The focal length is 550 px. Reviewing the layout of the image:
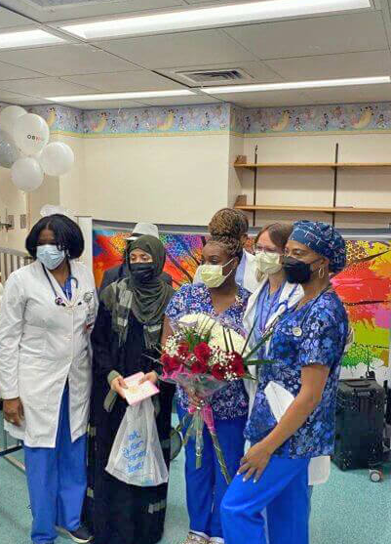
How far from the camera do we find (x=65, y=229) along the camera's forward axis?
2.28m

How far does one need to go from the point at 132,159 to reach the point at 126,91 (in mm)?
1061

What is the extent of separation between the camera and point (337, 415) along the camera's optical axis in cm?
324

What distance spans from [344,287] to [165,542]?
68.7 inches

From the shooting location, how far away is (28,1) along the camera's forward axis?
7.16ft

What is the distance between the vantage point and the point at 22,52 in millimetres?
2998

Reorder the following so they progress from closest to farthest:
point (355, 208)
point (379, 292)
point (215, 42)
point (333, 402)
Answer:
point (333, 402) → point (215, 42) → point (379, 292) → point (355, 208)

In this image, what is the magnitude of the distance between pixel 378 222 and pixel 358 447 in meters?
2.17

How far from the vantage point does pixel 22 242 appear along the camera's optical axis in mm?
5149

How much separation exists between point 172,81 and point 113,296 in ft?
6.77

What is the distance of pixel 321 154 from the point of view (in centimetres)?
484

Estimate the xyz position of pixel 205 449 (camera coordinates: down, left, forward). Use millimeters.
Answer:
(732, -40, 2271)

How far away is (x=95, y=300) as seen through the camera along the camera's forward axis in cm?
248

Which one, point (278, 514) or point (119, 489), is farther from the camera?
point (119, 489)

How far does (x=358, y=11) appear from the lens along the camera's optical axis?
223cm

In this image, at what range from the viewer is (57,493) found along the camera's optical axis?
2496 mm

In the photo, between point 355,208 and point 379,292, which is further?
point 355,208

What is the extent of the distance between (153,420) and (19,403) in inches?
22.3

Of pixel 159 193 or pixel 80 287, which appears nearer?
pixel 80 287

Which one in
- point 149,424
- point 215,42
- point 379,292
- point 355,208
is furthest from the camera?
point 355,208

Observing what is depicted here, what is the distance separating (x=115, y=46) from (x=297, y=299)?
5.72 feet

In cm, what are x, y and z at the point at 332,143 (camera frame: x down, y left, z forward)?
(-113, -120, 480)

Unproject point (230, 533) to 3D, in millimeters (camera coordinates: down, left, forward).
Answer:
(858, -115, 1809)
